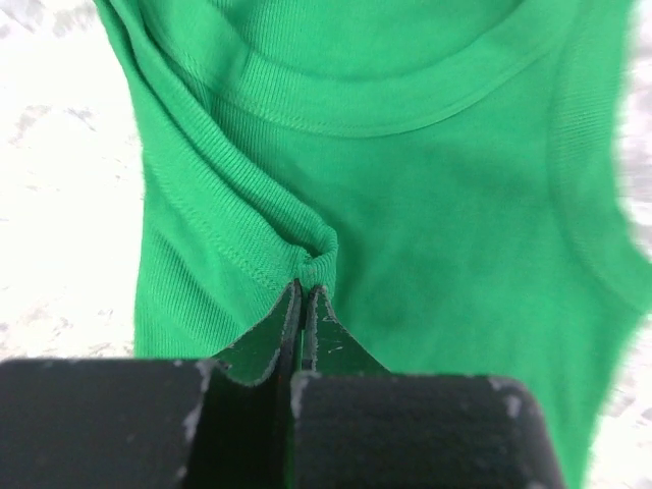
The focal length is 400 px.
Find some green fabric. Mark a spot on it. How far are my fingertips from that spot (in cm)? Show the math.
Where the fingertips would meet: at (308, 294), depth ~ 14.9 cm
Green fabric: at (401, 155), depth ~ 18.3 cm
Ahead = object depth - fingertip depth = 18.3 - 14.9 = 3.4 cm
Right of the fingertips ~ 4.2 cm
Down from the fingertips ~ -6.0 cm
Distance = sqrt(ahead**2 + right**2 + down**2) = sqrt(3.4**2 + 4.2**2 + (-6.0)**2) = 8.1 cm
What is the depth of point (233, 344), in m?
0.089
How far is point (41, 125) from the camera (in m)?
0.166
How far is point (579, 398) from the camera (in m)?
0.224
